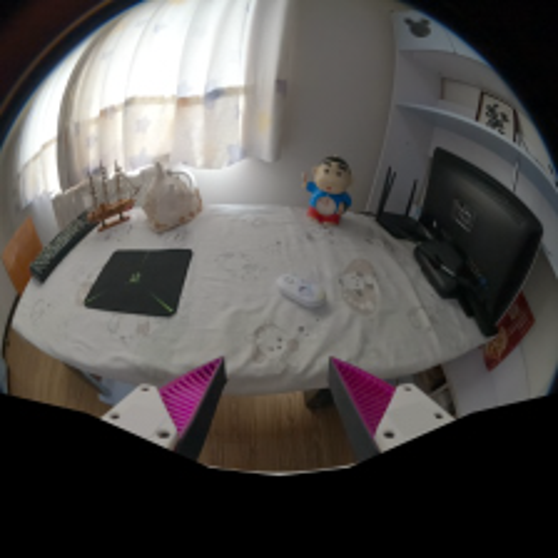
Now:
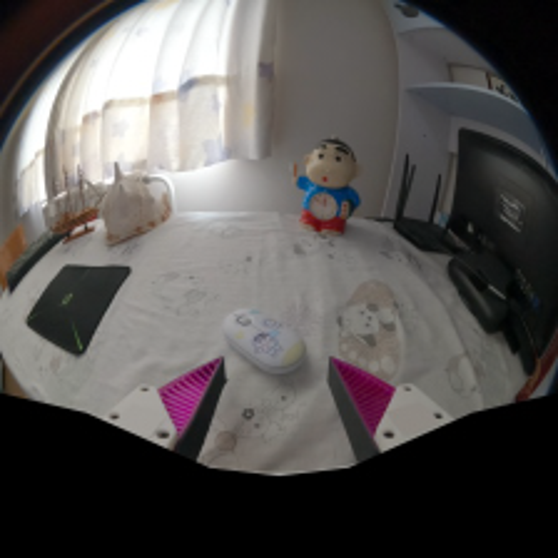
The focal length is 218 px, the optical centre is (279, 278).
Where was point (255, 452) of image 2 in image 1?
hidden
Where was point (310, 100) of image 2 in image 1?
[333, 104]
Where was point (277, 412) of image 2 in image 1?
hidden
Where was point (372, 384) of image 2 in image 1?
on the gripper
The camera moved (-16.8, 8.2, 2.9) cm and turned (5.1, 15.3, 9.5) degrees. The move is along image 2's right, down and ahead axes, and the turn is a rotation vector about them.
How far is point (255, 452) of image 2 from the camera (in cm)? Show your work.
Same point in image 1: hidden, so can't triangulate
Depth by eye ≈ 14.6 cm
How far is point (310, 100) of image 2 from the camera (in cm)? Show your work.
Same point in image 1: (333, 104)
Lens distortion: too large to triangulate
Depth by eye ≈ 55.1 cm
